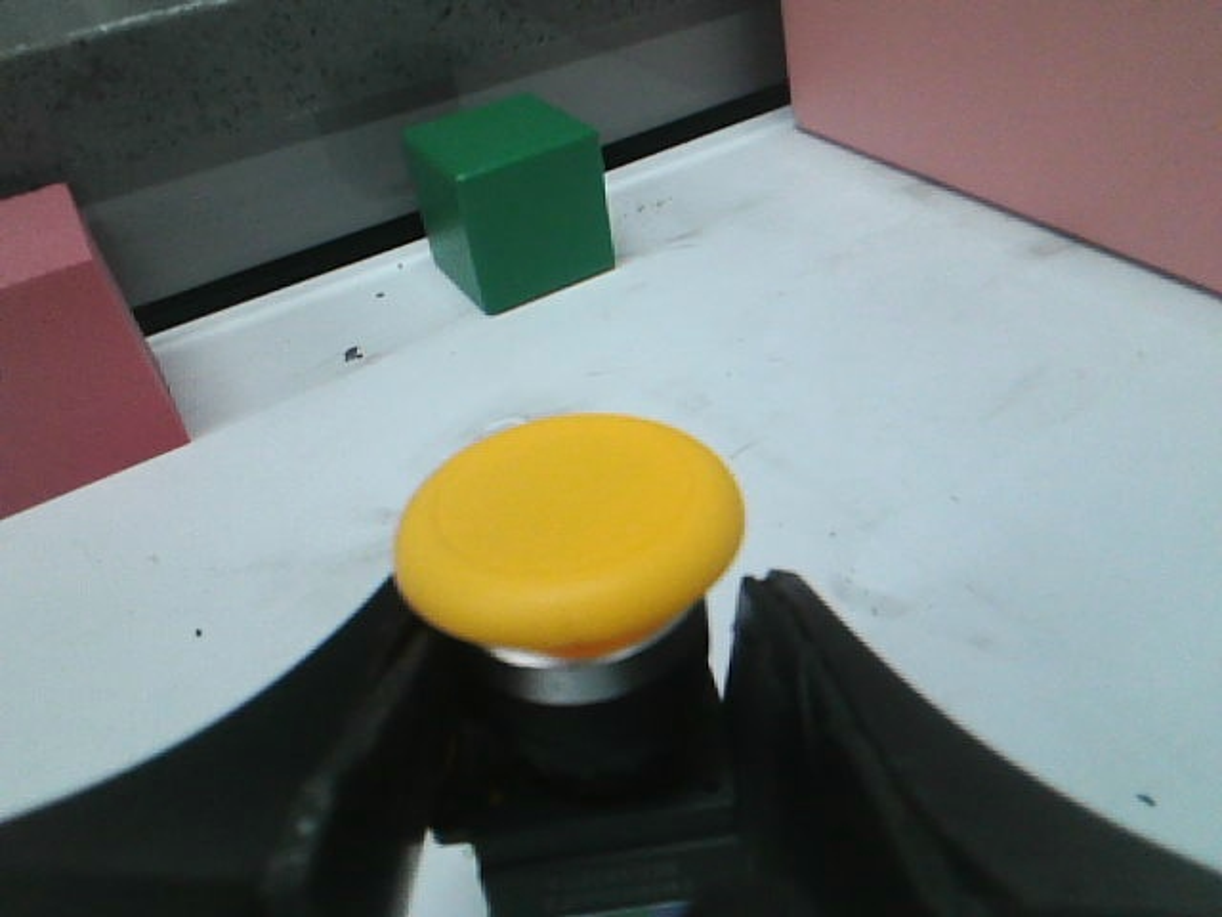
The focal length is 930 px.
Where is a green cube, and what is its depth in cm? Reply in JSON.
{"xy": [506, 172], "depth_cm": 28.1}
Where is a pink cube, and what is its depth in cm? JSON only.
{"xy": [86, 405], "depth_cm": 24.9}
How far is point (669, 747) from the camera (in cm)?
10.6
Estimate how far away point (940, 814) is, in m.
0.068
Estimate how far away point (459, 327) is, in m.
0.301
